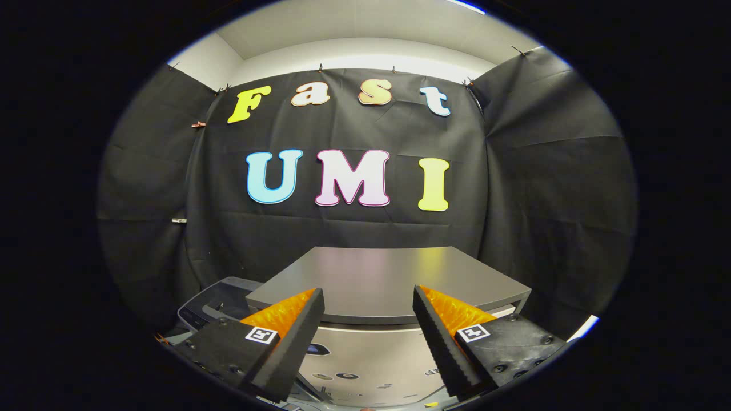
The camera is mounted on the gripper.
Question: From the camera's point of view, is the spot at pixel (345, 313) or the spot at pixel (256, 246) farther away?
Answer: the spot at pixel (256, 246)

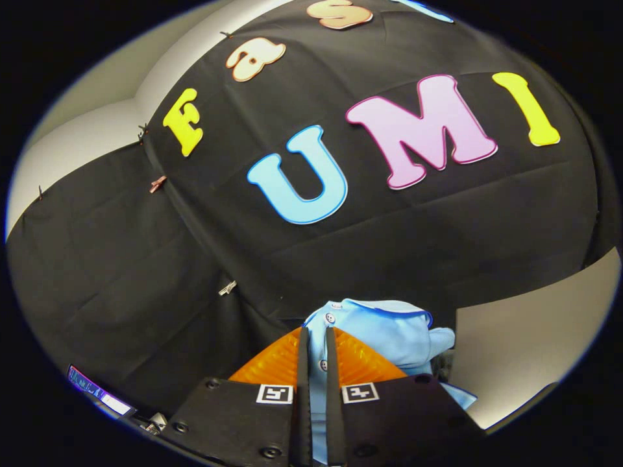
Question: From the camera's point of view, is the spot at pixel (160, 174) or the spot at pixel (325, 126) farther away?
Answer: the spot at pixel (160, 174)

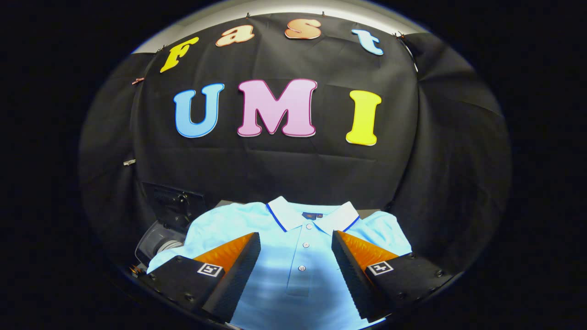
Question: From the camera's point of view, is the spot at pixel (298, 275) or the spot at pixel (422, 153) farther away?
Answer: the spot at pixel (422, 153)

